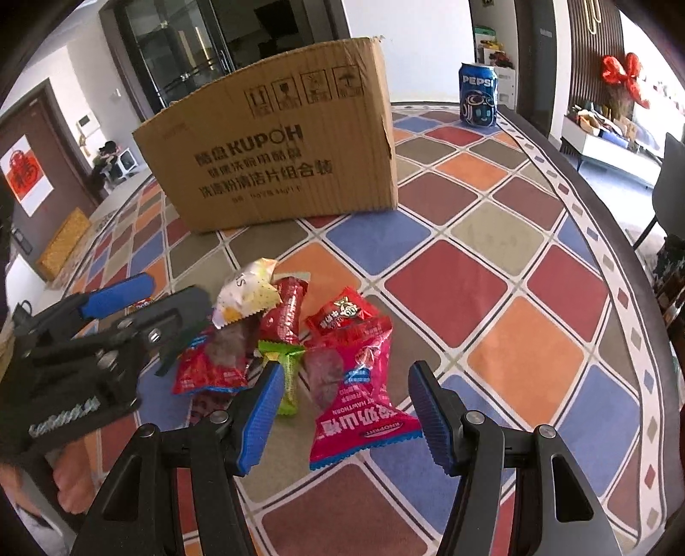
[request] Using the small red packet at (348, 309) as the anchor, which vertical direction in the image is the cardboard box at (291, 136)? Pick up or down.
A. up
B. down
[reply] A
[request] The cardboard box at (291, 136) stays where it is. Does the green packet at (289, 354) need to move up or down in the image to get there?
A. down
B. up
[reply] B
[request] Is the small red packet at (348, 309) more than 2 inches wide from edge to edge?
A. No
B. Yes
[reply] A
